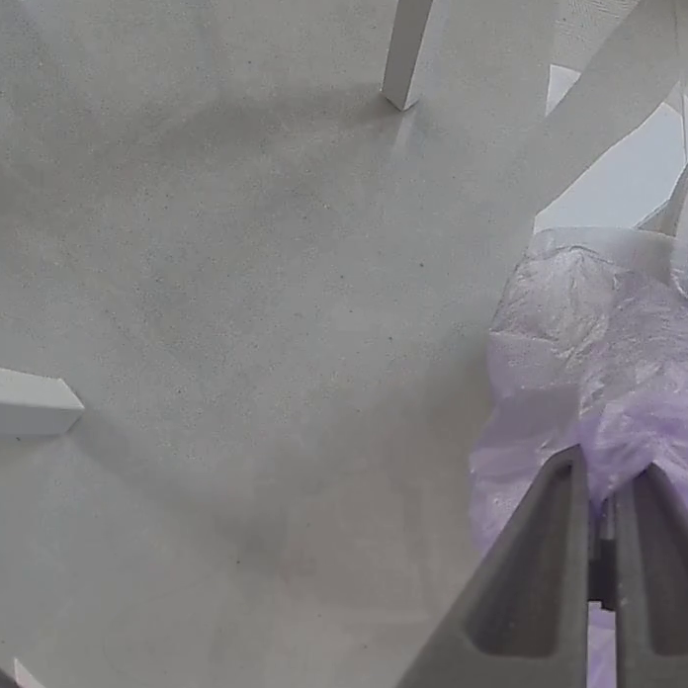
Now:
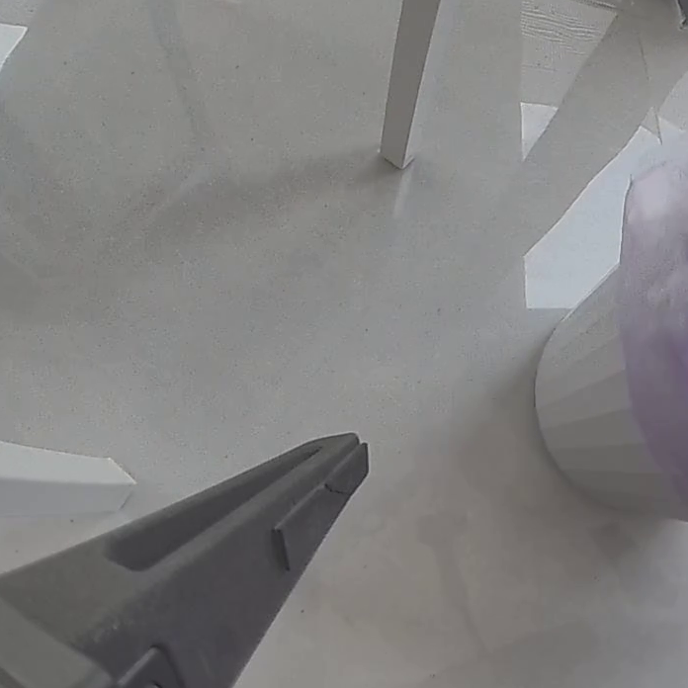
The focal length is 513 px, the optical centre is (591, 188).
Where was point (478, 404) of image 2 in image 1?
[454, 369]
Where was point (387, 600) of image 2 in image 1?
[331, 562]
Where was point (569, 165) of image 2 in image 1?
[584, 131]
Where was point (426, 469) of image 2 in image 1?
[390, 430]
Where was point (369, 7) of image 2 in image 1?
out of view
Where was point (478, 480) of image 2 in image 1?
[443, 449]
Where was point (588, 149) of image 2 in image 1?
[605, 117]
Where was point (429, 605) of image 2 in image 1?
[374, 572]
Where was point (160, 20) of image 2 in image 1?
out of view
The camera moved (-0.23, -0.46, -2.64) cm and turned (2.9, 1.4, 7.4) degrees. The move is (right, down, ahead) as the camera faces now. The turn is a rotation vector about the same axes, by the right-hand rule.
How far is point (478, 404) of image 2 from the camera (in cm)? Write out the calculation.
Same point in image 1: (454, 369)
Lens distortion: too large to triangulate
Estimated depth ~ 35.2 cm
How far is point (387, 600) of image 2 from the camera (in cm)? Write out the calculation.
Same point in image 1: (331, 562)
Lens distortion: too large to triangulate
Estimated depth ~ 26.0 cm
